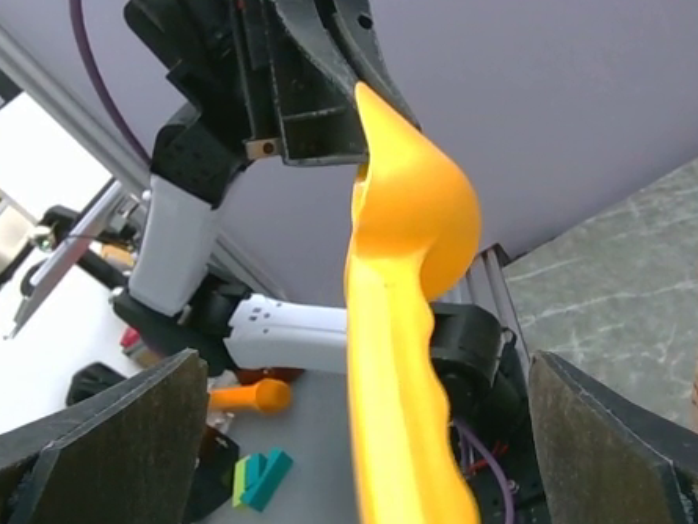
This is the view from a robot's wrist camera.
Q1. Please report the distance between the lens and point [27, 154]. (Unit: millimetres) Digits only.
A1. 2791

Q2. Depth to point [2, 276], please. (Unit: millimetres) Digits only.
A2. 2756

Q3. Check the photo: how much farther is point [474, 291] than point [190, 231] (millimetres)? Digits only.
A3. 294

Q4. point [185, 334] further than 800 mm from cam
A4. No.

Q5. How far is point [526, 13] from me, looking through this camera (millimetres)? Digits only.
A5. 689

Q6. Estimate the distance from the camera to point [232, 190]. (Unit: millimetres) Digits only.
A6. 492

